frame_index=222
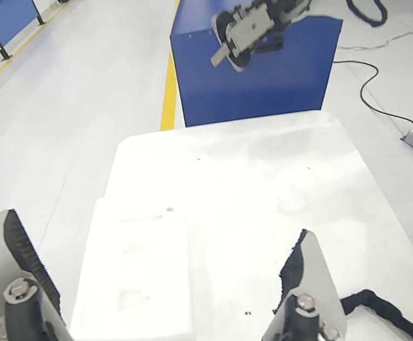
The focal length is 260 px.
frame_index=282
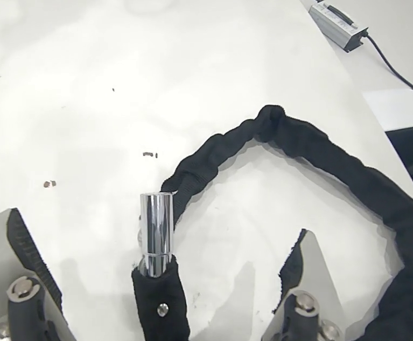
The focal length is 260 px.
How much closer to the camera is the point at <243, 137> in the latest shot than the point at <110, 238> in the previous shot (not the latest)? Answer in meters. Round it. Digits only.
0.3
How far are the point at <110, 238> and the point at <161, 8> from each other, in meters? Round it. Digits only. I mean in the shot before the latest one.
4.2
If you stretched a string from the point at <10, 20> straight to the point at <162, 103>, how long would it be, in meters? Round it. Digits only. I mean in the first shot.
3.6
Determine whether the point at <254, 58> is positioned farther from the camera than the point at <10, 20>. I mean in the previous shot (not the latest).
no
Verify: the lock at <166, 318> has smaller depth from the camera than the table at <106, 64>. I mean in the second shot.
yes
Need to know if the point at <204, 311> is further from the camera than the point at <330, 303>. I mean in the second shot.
yes
